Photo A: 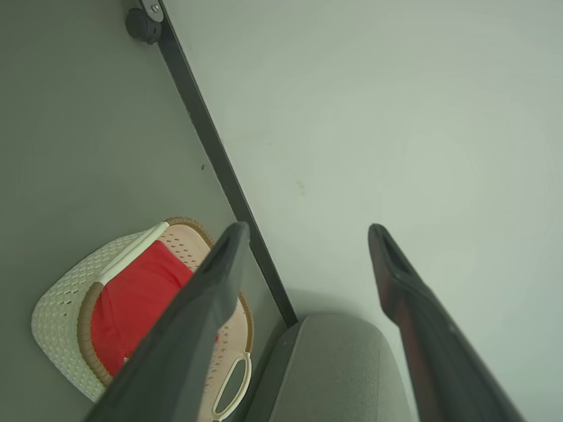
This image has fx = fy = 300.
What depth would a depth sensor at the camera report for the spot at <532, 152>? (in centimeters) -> Its depth is about 52.1cm.
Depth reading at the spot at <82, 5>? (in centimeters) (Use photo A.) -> Close to 55.0cm.
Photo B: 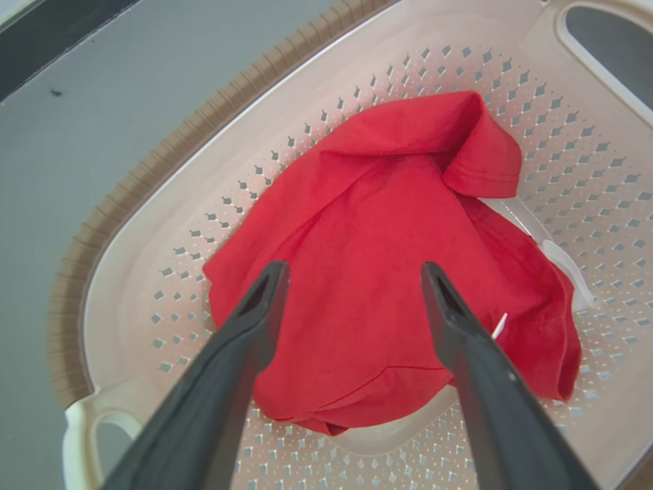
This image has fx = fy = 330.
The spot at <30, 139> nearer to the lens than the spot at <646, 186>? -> no
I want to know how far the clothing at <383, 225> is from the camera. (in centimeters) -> Somewhere near 20.9cm.
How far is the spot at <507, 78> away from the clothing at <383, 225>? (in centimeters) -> About 11.4cm.
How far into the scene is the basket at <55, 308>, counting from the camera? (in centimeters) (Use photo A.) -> Somewhere near 36.5cm.
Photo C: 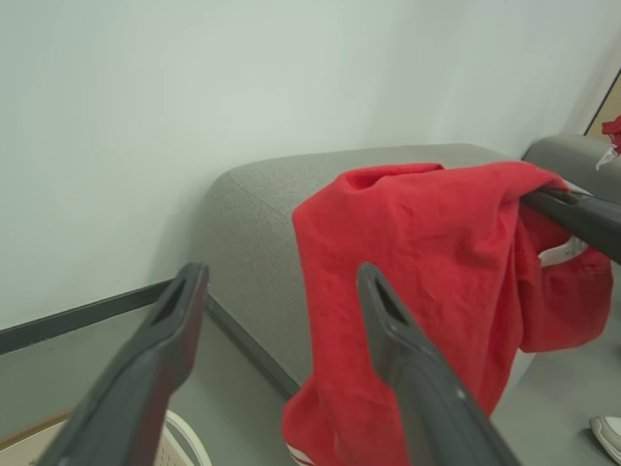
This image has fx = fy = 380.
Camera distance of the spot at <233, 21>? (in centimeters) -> The depth is 60.2cm.
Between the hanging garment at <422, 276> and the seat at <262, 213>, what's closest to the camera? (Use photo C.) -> The hanging garment sits closer.
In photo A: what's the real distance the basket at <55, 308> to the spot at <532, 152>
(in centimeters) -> I'd say 80.0cm.
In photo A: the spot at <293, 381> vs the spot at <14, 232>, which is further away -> That's the spot at <293, 381>.
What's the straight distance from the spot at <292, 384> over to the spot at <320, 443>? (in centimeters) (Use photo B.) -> ~6.5cm
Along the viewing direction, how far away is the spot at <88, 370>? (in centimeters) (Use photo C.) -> It's about 57.7cm away.
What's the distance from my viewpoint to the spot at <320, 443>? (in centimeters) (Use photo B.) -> I'd say 22.3cm.
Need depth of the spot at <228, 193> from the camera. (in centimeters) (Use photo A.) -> I'd say 76.3cm.
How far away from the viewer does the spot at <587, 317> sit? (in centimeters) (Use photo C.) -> Roughly 20.1cm from the viewpoint.
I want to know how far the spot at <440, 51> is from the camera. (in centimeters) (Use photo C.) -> It's 107.9cm away.
